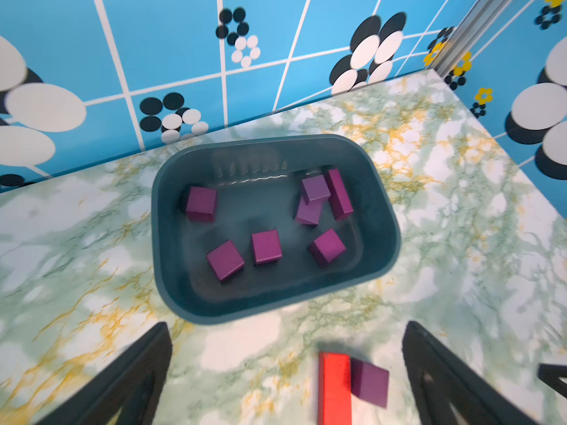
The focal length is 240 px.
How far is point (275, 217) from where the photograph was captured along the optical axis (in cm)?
30.4

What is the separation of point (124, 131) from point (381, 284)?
36.2 cm

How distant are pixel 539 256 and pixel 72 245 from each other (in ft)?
2.068

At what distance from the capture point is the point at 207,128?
345 millimetres

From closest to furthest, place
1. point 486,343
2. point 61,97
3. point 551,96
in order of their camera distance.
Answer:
1. point 61,97
2. point 486,343
3. point 551,96

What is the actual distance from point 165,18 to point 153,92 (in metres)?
0.075

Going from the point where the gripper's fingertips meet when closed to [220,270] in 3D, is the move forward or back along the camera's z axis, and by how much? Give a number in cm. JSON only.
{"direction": "forward", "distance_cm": 14.7}

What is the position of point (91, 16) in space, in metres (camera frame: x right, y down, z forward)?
(-0.155, -0.149, 0.183)

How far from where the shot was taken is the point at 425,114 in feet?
1.453

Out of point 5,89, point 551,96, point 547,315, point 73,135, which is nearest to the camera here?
point 5,89

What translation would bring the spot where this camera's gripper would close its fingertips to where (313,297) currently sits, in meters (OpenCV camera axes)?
(0.027, 0.025, 0.120)

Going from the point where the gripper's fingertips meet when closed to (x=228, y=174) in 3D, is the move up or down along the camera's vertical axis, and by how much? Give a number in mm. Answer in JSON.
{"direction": "up", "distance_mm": 90}

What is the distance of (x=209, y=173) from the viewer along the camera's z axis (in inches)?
10.93

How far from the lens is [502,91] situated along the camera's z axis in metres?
0.476

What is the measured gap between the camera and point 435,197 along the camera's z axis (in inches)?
14.74

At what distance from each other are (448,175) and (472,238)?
0.102 m

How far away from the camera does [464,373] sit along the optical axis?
72 mm

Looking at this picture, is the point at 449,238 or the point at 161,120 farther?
the point at 449,238

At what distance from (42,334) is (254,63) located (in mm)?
347

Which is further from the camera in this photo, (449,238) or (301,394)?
(449,238)

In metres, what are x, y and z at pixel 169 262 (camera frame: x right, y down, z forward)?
(-0.105, 0.043, 0.222)

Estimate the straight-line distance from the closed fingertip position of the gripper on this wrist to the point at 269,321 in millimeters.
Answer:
180

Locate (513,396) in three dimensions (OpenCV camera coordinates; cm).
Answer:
(26.7, 20.2, 29.0)

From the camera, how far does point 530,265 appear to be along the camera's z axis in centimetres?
36.5

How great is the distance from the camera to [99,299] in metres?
0.238

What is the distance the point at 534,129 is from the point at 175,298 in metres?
0.670

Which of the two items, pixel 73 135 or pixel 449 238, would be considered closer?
pixel 73 135
